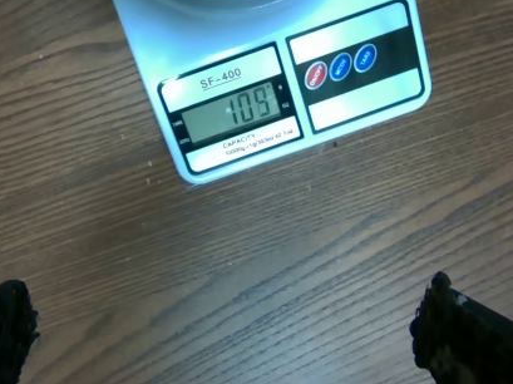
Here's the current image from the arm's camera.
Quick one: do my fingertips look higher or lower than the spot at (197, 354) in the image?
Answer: Higher.
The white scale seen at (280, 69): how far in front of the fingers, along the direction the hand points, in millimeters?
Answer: 151 mm.
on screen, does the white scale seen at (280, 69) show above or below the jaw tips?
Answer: Above.
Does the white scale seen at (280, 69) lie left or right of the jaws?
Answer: Right.
